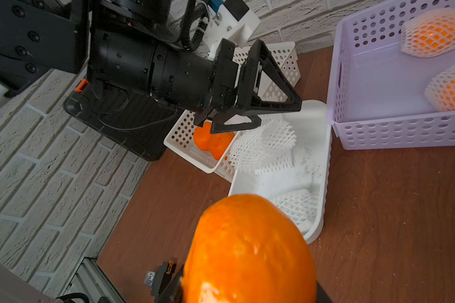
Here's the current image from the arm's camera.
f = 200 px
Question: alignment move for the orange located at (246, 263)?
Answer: Needs 0 mm right and 33 mm up to point at the orange located at (246, 263).

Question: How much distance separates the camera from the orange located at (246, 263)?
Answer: Close to 63 mm.

